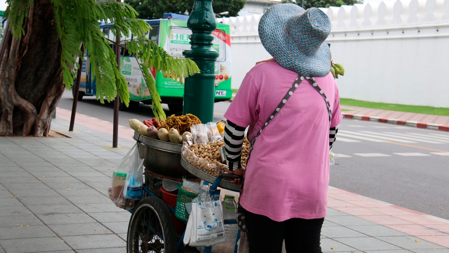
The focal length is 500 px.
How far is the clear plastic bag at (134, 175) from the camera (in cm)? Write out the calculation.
Opposite edges: (135, 144), (133, 199)
Real size ≈ 38.5 cm
Size in pixels = sqrt((135 - 133)^2 + (199 - 144)^2) = 55 px
Distance = focal length * real size / size in pixels = 500 * 38.5 / 55 = 350.0 cm
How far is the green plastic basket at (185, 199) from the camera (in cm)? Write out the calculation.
Opposite edges: (188, 187), (177, 217)
Real size ≈ 19.2 cm
Size in pixels = sqrt((188 - 177)^2 + (217 - 187)^2) = 32 px
Distance = focal length * real size / size in pixels = 500 * 19.2 / 32 = 300.0 cm
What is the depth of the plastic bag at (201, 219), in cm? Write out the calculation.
Opposite edges: (204, 192), (203, 246)
Real size ≈ 30.0 cm
Size in pixels = sqrt((204 - 203)^2 + (246 - 192)^2) = 54 px
Distance = focal length * real size / size in pixels = 500 * 30.0 / 54 = 277.8 cm
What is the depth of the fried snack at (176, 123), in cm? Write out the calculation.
Opposite edges: (160, 125), (202, 123)
Real size ≈ 28.9 cm
Size in pixels = sqrt((202 - 160)^2 + (125 - 123)^2) = 42 px
Distance = focal length * real size / size in pixels = 500 * 28.9 / 42 = 344.0 cm
